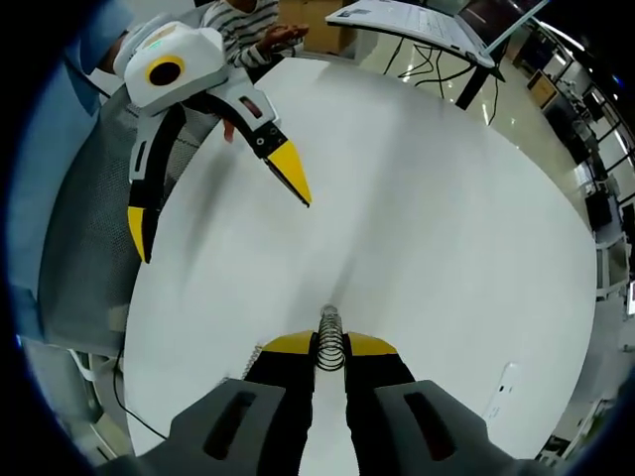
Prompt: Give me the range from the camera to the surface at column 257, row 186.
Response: 242 mm.

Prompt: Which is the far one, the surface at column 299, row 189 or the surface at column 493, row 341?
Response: The surface at column 493, row 341.

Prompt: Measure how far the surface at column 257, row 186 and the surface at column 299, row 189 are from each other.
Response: 122 mm.

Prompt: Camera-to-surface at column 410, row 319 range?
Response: 209 mm.

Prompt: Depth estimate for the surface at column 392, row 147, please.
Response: 263 mm.

